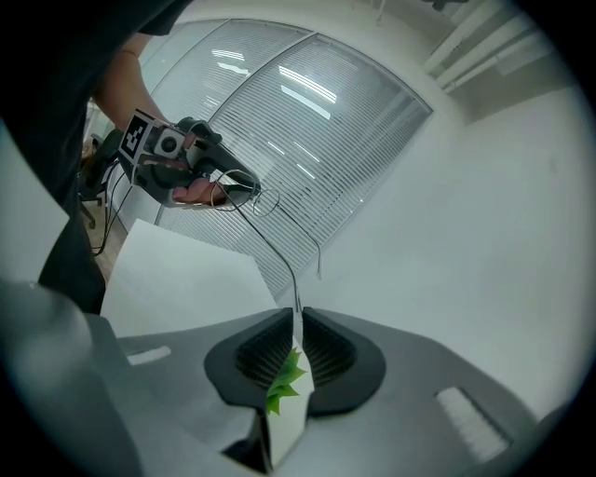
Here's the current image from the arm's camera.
How far into the scene is pixel (339, 159), counting from the camera?
1) 28.1 inches 2) 16.6 inches
1)

How far into the scene is pixel (196, 223), counting from the camera?
1) 52.1 inches 2) 29.8 inches
2)

How far into the scene is pixel (342, 143), counting from the camera?
1) 27.2 inches 2) 2.9 inches 3) 6.2 inches 4) 12.9 inches
1)

